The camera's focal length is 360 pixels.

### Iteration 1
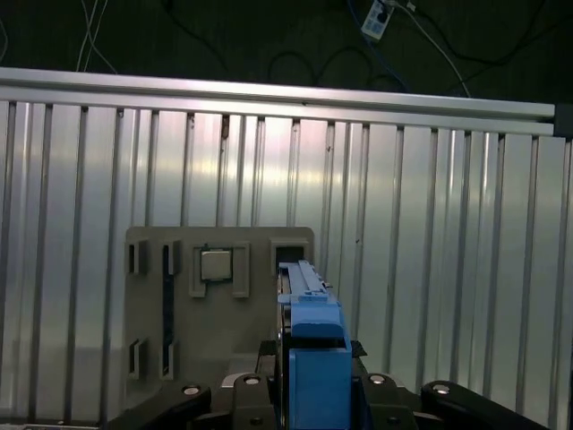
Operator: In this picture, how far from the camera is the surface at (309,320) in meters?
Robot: It's about 0.125 metres away.
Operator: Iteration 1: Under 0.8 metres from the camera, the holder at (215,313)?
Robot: yes

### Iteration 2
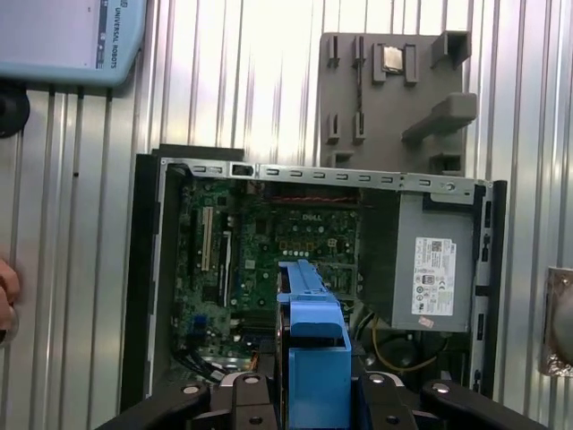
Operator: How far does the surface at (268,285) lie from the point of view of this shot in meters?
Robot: Its depth is about 0.495 metres.
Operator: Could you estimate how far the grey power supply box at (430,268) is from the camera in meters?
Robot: Close to 0.358 metres.
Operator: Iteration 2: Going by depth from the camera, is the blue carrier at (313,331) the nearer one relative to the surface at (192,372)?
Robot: yes
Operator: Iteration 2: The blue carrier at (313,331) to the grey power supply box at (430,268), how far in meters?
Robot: Roughly 0.267 metres.
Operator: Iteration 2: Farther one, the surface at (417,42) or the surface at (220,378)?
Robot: The surface at (417,42).
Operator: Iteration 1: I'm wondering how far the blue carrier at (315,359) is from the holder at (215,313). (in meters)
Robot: Just about 0.289 metres.
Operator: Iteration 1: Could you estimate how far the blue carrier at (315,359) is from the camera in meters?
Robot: Close to 0.120 metres.
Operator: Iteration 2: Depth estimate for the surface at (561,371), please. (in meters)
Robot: 0.520 metres, roughly.
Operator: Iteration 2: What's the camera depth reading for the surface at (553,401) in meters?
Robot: Estimated at 0.523 metres.
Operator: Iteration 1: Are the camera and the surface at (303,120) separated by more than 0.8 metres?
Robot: no
